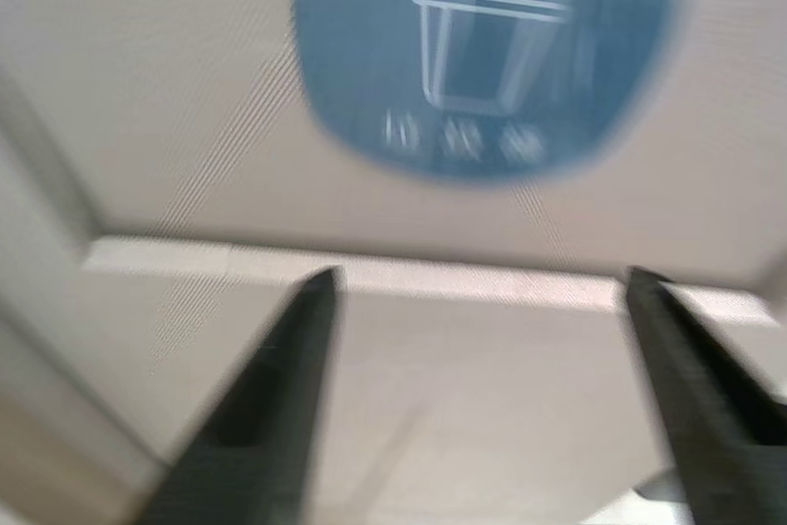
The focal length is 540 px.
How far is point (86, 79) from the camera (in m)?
0.166
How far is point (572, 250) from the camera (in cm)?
23.0
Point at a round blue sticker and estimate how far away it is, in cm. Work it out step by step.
Position in the image: (474, 90)
Endpoints: (307, 90), (637, 90)
Apparent span = 637 - 307 = 330 px
Actual span ≈ 10.0 cm
Distance from the camera = focal length * actual span / apparent span = 540 * 10.0 / 330 = 16.4 cm
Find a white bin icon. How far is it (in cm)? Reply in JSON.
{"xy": [514, 67], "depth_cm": 15.6}
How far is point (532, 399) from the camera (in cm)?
32.5
